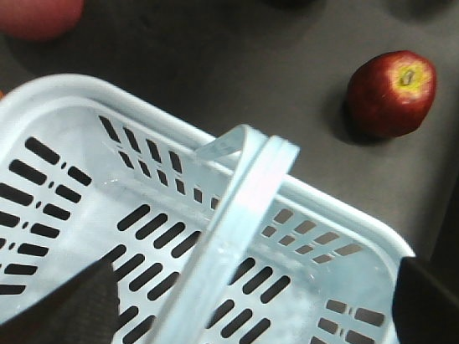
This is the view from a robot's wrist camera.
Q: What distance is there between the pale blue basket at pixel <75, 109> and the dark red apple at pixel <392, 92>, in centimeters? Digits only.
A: 24.5
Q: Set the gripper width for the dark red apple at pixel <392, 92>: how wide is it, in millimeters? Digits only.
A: 76
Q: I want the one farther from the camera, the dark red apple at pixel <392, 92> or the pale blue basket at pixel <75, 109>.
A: dark red apple
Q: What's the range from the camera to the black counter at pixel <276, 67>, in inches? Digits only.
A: 17.0
